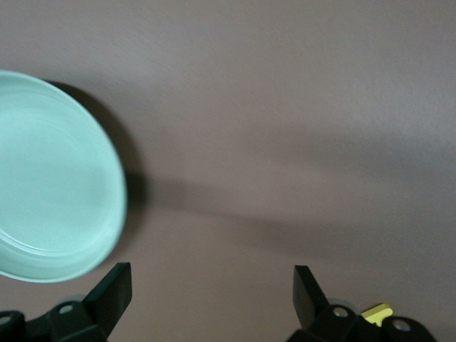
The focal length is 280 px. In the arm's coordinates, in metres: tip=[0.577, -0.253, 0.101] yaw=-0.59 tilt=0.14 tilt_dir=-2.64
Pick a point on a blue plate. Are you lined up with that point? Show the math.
Blue plate: pixel (64, 192)
Where the gripper would land: (227, 213)
Gap right in the picture ≈ -0.161 m
Gap up in the picture ≈ 0.023 m
Picture right, in the arm's axes = (cos(yaw), sin(yaw)) = (cos(-0.59), sin(-0.59)) = (0.831, -0.556)
Picture up, in the arm's axes = (-sin(yaw), cos(yaw)) = (0.556, 0.831)
Move = gap right × picture right + gap up × picture up = -0.161 × (0.831, -0.556) + 0.023 × (0.556, 0.831) = (-0.121, 0.109) m
Goal = tip + move = (0.577, -0.253) + (-0.121, 0.109) = (0.456, -0.144) m
Distance to move = √((-0.121)² + 0.109²) = 0.163 m
Lined up (within 0.02 m)? 0.163 ≥ 0.02, so no
